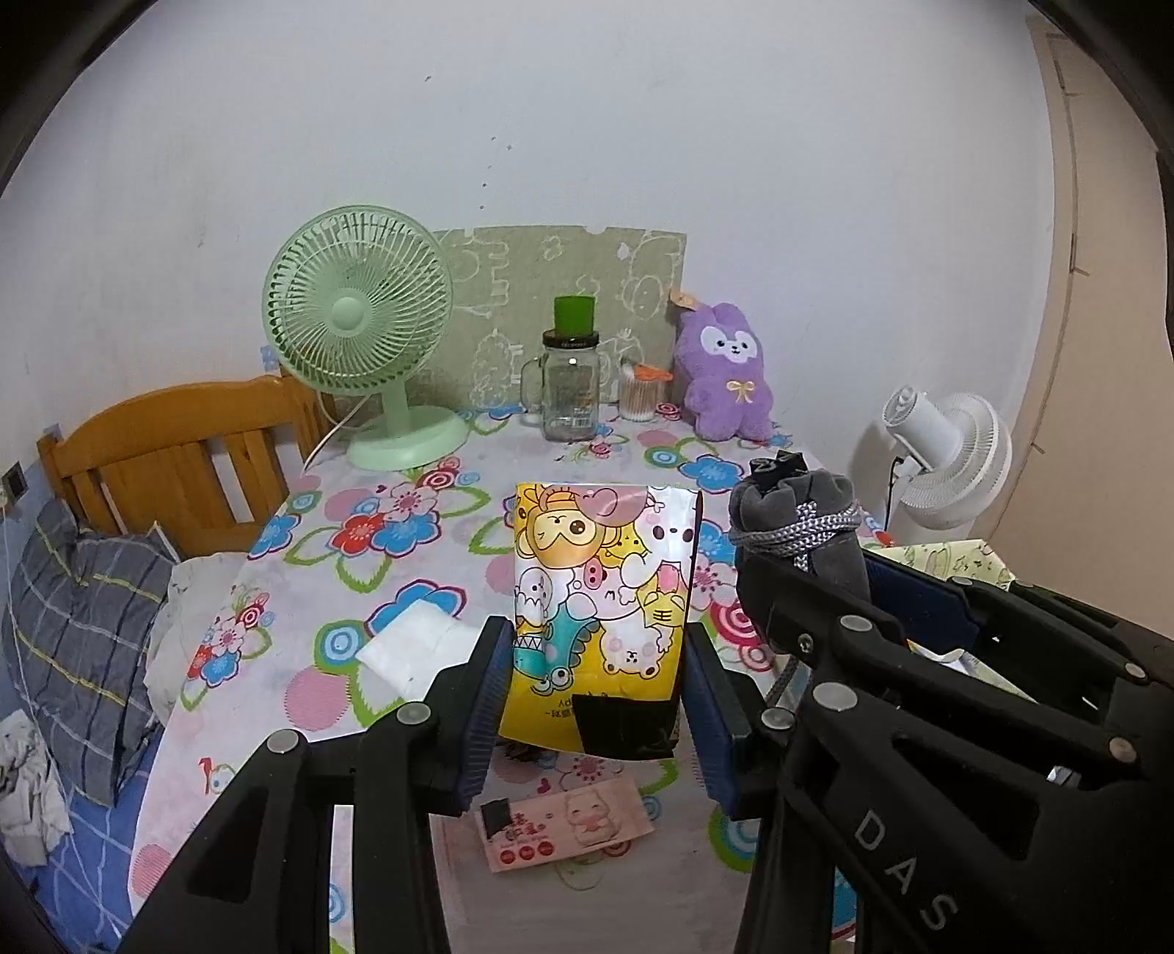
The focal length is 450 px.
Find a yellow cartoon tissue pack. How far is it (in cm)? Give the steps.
Pixel: (601, 555)
Opposite edges: (514, 614), (683, 625)
Span in pixels = √((683 - 514)² + (625 - 614)²) = 169 px
True span ≈ 4.2 cm
Distance = focal length × true span / span in pixels = 450 × 4.2 / 169 = 11.2 cm
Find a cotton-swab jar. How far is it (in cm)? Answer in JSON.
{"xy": [642, 382], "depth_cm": 62.1}
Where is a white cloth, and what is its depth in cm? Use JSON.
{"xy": [422, 641], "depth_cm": 29.0}
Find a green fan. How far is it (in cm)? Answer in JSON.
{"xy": [360, 286], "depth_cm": 36.4}
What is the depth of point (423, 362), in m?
0.464
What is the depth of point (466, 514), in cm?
45.7
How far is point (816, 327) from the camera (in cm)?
69.5
